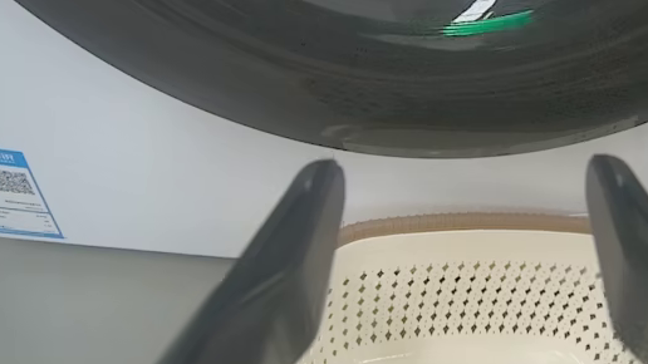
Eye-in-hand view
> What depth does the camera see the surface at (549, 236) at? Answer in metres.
Somewhere near 0.452 metres.
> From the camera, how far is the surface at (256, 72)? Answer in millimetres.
Roughly 334 millimetres from the viewpoint.
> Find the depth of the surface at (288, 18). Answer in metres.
Depth: 0.318 metres.
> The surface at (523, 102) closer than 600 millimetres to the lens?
Yep
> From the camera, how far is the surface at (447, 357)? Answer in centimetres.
The depth is 52.3 centimetres.
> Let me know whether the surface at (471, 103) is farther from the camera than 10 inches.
Yep
